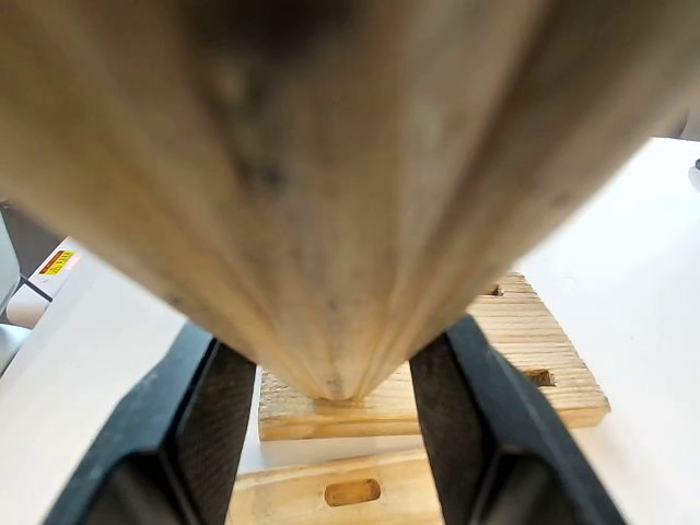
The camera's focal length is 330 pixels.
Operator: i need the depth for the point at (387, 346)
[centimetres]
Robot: That's 7.2 cm.
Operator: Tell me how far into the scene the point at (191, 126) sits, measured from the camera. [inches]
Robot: Its depth is about 1.4 in.
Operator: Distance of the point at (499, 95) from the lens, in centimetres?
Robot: About 3.6 cm.
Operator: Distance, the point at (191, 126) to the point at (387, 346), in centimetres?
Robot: Estimated: 5.4 cm.
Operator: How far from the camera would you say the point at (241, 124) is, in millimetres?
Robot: Depth: 36 mm.
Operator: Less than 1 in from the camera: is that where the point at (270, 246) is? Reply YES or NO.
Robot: NO
